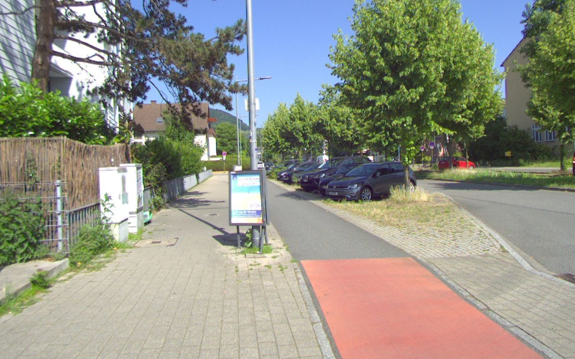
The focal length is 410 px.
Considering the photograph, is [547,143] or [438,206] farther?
[547,143]

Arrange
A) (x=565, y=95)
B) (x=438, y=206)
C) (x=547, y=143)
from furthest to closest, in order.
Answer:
(x=547, y=143)
(x=565, y=95)
(x=438, y=206)

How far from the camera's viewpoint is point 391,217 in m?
10.6

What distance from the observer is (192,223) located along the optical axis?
9.92m

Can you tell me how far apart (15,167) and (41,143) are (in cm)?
49

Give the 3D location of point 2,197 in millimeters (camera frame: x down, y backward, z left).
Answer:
(251, -5904, 4146)

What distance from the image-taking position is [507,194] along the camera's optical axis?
50.2 ft

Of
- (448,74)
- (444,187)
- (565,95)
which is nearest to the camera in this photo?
(448,74)

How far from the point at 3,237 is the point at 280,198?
11757 mm

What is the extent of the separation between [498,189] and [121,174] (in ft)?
50.8

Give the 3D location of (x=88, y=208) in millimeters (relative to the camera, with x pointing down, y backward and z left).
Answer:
(469, -6990, 3412)

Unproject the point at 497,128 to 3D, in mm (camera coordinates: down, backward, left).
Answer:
(-5783, -48186, -24470)

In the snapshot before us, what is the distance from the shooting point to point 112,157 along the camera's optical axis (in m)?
7.47

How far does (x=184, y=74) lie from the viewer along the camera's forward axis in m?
12.4

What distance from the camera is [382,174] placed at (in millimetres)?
16058

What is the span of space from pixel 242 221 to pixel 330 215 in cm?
472

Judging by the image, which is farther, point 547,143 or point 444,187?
point 547,143

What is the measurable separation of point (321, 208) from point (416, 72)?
505 centimetres

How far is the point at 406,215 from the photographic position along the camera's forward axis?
429 inches

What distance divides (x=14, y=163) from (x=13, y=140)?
0.37 m

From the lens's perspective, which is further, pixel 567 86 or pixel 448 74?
pixel 567 86

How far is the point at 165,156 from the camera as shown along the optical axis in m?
18.9

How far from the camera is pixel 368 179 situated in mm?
15546
